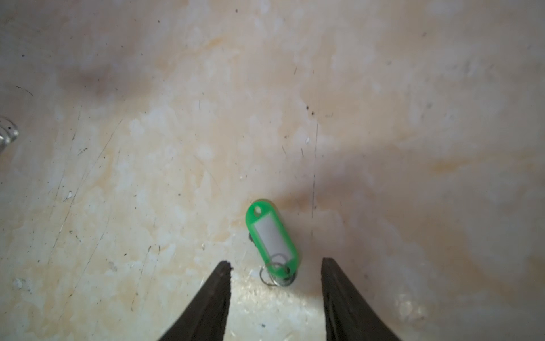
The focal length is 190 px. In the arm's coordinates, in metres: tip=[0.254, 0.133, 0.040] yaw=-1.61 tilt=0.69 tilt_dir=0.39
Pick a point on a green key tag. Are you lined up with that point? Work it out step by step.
Green key tag: at (272, 235)
Where the gripper would land, going straight down: (291, 257)
Offset right in the picture ≈ -0.013 m
Offset up in the picture ≈ 0.012 m
Picture right, in the arm's axes = (cos(yaw), sin(yaw)) = (cos(-1.61), sin(-1.61)) = (-0.039, -0.999)
Picture up, in the arm's axes = (-sin(yaw), cos(yaw)) = (0.999, -0.039)
Move = offset right × picture right + offset up × picture up = -0.013 × (-0.039, -0.999) + 0.012 × (0.999, -0.039) = (0.012, 0.013) m
Goal = tip + move = (0.254, 0.133) + (0.012, 0.013) = (0.266, 0.146) m
Length of the move = √(0.012² + 0.013²) = 0.018 m
Lined up (within 0.02 m)? 0.018 < 0.02, so yes
